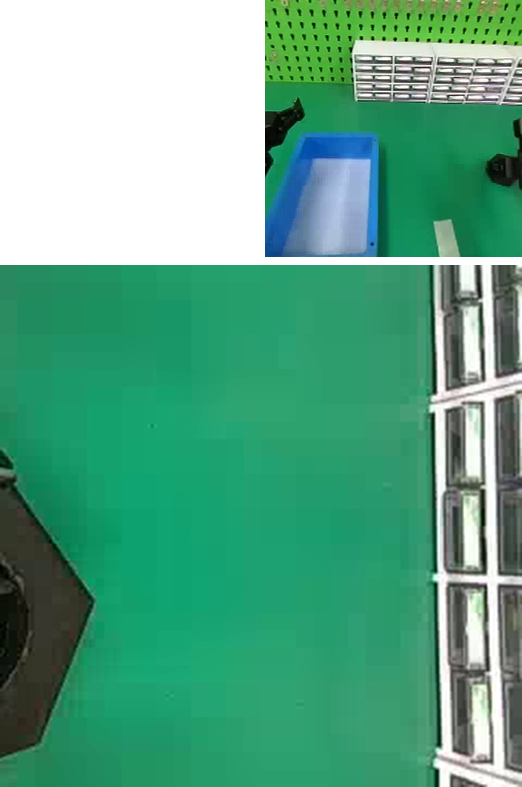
Query: How far back from the lens is the spot at x=114, y=375?
Result: 23 cm
Query: The spot at x=27, y=320 or the spot at x=429, y=735: which one is nearer the camera?
Result: the spot at x=27, y=320
Query: please estimate depth for the spot at x=316, y=415
Result: 35 cm
